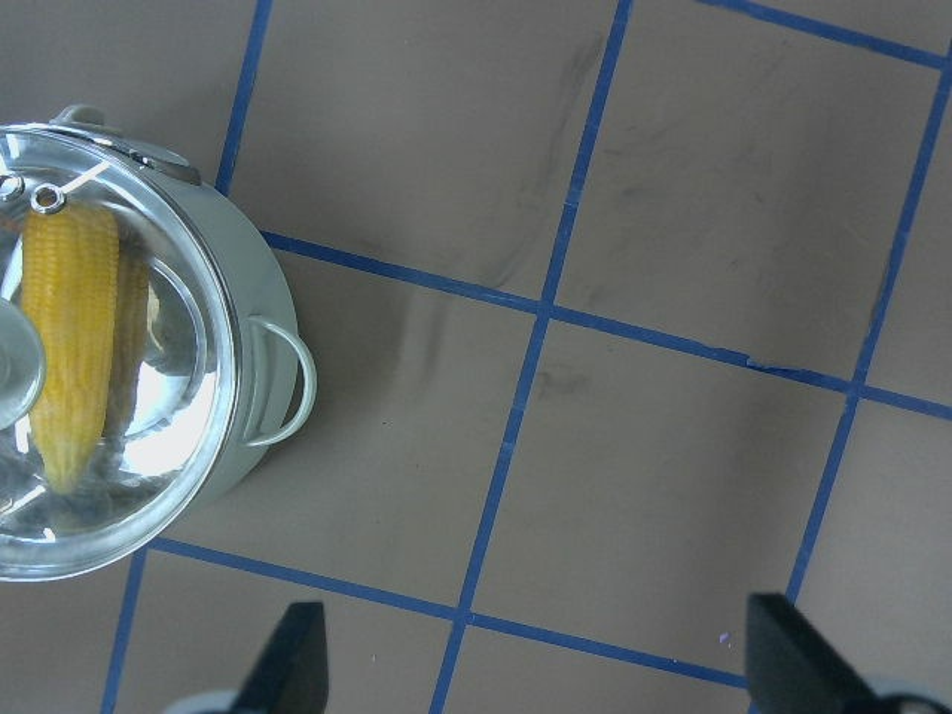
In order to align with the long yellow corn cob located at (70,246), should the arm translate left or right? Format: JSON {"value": "left"}
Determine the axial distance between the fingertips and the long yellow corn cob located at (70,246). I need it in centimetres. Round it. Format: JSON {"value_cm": 25}
